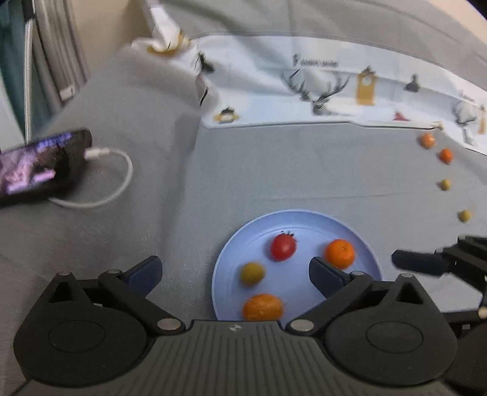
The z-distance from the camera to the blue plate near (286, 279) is 24.9 centimetres.
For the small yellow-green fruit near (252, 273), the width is 3.0 centimetres.
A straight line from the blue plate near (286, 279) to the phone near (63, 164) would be 25.6 centimetres long.
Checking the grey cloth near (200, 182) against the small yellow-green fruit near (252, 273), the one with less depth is the small yellow-green fruit.
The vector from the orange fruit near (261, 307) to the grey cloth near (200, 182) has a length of 21.9 centimetres.
